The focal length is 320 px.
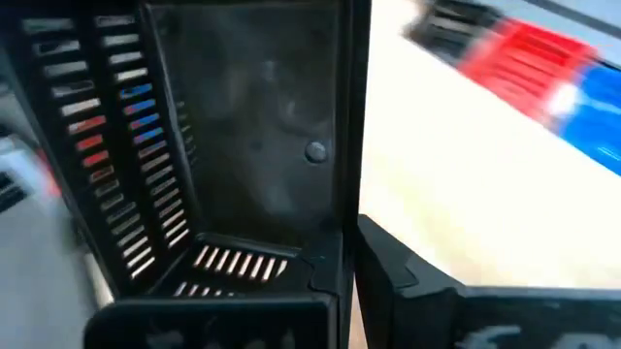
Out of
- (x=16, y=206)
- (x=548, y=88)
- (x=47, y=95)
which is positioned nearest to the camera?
(x=47, y=95)

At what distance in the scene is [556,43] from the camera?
16.94 inches

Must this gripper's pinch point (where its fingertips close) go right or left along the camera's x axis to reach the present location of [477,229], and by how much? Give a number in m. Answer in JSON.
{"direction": "right", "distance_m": 0.109}

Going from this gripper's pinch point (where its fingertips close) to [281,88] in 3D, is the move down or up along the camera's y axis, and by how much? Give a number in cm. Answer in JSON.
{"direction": "up", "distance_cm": 6.2}

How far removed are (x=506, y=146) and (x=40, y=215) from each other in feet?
2.244

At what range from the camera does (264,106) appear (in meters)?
0.168

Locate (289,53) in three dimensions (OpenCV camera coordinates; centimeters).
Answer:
(-1.3, -5.9, 15.3)

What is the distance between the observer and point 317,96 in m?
0.158

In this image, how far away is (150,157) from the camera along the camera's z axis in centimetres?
17.2

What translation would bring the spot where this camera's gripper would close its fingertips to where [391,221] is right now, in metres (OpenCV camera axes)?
(0.049, 0.019, 0.142)

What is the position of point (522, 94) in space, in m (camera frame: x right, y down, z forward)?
(0.299, -0.116, 0.453)

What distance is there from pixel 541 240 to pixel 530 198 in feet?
0.106

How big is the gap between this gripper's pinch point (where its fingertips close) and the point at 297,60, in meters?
0.088

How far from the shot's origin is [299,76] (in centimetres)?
15.6

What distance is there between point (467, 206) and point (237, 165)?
0.571 ft

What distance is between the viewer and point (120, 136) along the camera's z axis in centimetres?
15.5

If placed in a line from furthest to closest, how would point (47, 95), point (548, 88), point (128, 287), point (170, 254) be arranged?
point (548, 88) > point (170, 254) > point (128, 287) > point (47, 95)

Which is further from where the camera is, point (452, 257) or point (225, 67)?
point (452, 257)

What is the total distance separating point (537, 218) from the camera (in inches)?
8.97

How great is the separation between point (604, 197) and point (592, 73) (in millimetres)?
299

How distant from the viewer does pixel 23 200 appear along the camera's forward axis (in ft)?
1.808

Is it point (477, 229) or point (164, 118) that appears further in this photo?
point (477, 229)

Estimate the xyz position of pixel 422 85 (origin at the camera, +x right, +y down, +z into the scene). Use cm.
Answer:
(10.4, -8.7, 31.0)

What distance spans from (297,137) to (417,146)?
0.146 m

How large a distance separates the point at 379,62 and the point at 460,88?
87 millimetres

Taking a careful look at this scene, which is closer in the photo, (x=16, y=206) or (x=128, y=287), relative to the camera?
(x=128, y=287)

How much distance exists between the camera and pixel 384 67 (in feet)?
1.088
